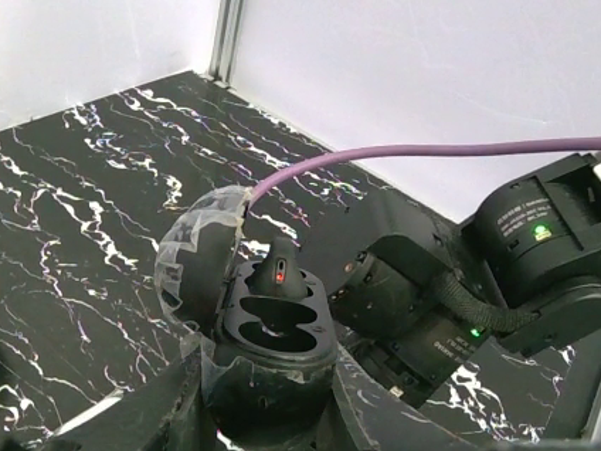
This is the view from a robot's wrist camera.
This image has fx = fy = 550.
**Report the depth value at pixel (598, 409). Answer in mm. Tell me briefly.**
577 mm.

**Is pixel (545, 316) out past 100 mm from the camera? Write 1 for yes and 0 for no.**
1

**What's the depth of pixel (272, 85) in this frame? Answer in mm. Tell me briefly.**
About 941 mm.

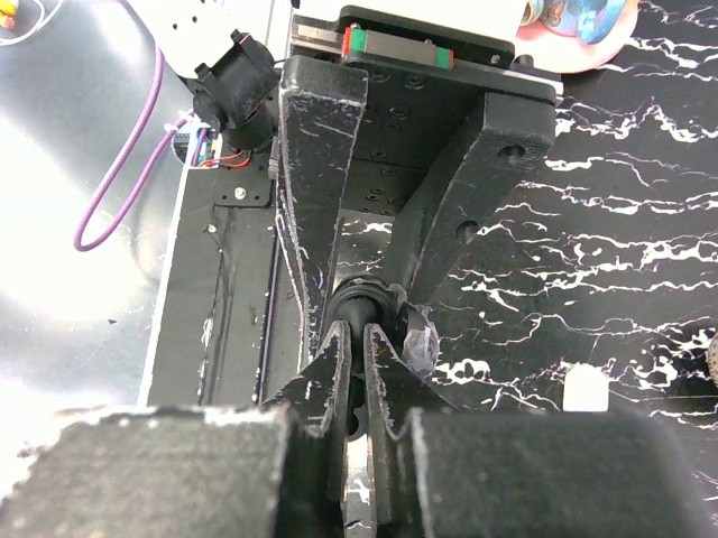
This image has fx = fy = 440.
**Report the depth value at pixel (393, 269). Answer in mm. Tell me briefly.**
177 mm.

**Is pixel (130, 213) out past 1000 mm from the camera? Write 1 for yes and 0 for no.**
0

**What's the depth of pixel (599, 392) in this frame? Answer in mm. Tell me briefly.**
About 428 mm.

